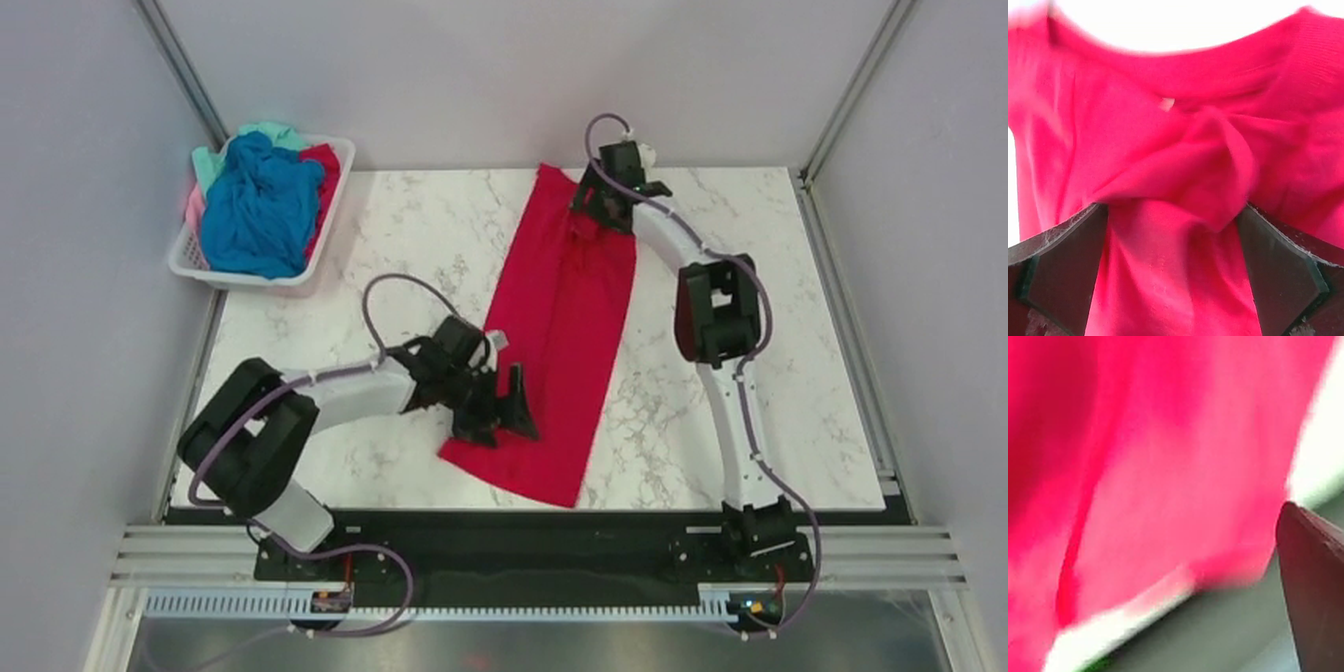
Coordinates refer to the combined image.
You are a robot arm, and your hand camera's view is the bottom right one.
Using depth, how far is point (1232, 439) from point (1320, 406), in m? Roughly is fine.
roughly 0.06 m
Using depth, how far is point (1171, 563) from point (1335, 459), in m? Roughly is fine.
roughly 0.11 m
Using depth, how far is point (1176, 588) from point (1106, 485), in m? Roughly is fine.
roughly 0.09 m
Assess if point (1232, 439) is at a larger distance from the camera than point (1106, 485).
yep
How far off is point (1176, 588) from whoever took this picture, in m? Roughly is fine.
roughly 0.25 m
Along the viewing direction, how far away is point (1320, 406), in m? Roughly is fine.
roughly 0.25 m
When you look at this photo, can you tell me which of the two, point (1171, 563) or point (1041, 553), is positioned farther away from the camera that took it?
point (1171, 563)
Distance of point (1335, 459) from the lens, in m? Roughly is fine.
roughly 0.30 m
